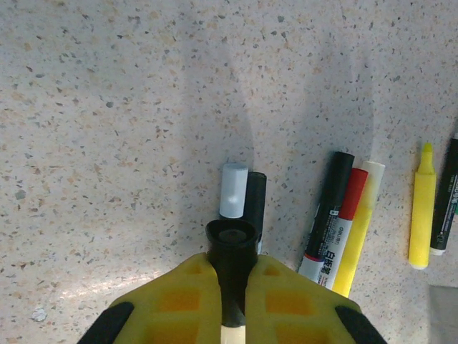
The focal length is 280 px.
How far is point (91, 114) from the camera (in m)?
0.14
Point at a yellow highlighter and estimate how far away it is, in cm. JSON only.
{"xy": [422, 208], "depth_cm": 24.5}
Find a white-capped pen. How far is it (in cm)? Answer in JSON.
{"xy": [233, 190], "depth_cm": 16.6}
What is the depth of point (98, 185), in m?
0.15
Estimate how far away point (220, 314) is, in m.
0.06
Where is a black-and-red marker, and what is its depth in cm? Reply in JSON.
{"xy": [328, 218], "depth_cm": 20.2}
